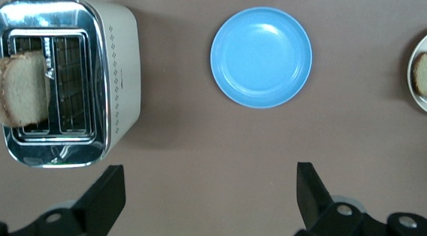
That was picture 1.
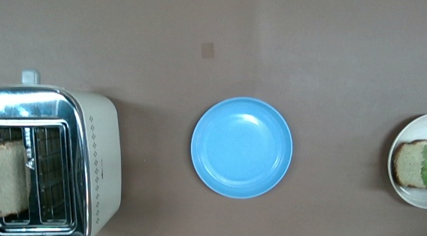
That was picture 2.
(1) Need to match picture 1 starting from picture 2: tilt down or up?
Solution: down
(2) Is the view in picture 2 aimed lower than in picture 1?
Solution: no
